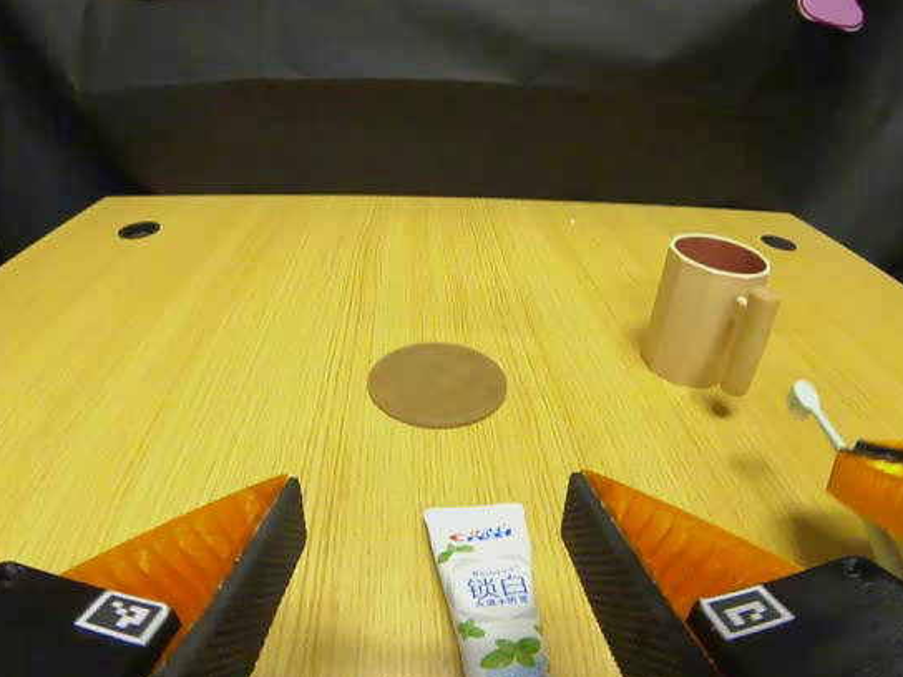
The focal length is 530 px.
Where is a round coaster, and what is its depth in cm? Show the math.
Pixel: (439, 384)
Endpoints: (367, 385), (505, 385)
Size in the image = 505 - 367 = 138 px
Actual size ≈ 9.0 cm
Depth = focal length × actual size / size in the image = 530 × 9.0 / 138 = 34.6 cm
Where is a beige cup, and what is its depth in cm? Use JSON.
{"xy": [712, 317], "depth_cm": 31.2}
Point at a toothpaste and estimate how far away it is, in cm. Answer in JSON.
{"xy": [477, 533], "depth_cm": 21.9}
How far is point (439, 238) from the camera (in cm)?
56.8
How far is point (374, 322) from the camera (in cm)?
40.8
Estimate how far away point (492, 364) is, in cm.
36.2
